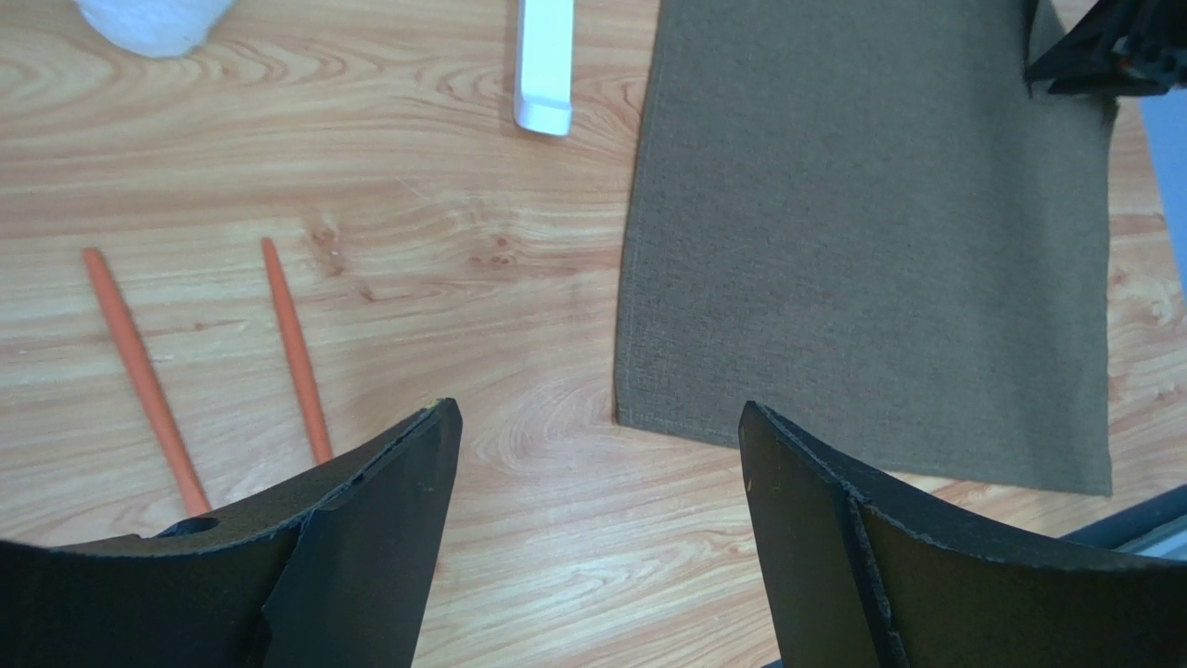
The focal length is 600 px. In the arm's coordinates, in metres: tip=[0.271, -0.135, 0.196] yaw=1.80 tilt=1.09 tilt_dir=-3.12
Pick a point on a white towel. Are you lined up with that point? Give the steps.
White towel: pixel (159, 29)
Spot straight below the gripper: (471, 430)
Offset right in the image ≈ -0.149 m
Offset up in the image ≈ 0.167 m
Image right, in the arm's axes = (cos(yaw), sin(yaw)) = (cos(1.80), sin(1.80)) = (-0.227, 0.974)
Image up, in the arm's axes = (-sin(yaw), cos(yaw)) = (-0.974, -0.227)
Move = offset right · image right + offset up · image up = -0.149 · (-0.227, 0.974) + 0.167 · (-0.974, -0.227) = (-0.129, -0.183) m
New position = tip + move = (0.271, -0.135) + (-0.129, -0.183) = (0.142, -0.318) m
Distance to move = √((-0.129)² + (-0.183)²) = 0.224 m
Lined up (within 0.02 m)? 0.224 ≥ 0.02, so no
